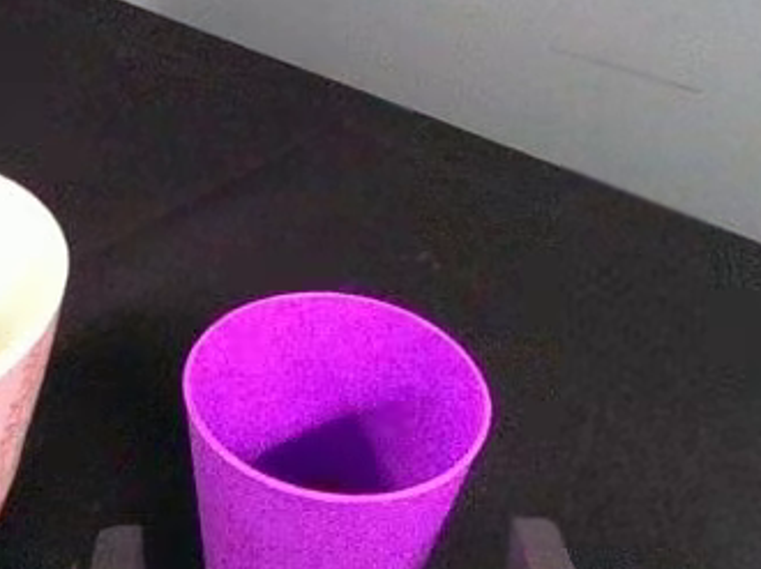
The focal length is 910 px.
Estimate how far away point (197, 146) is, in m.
0.457
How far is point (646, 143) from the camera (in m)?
0.741
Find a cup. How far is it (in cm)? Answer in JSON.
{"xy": [340, 413], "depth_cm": 22.9}
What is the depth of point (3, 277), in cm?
26.7
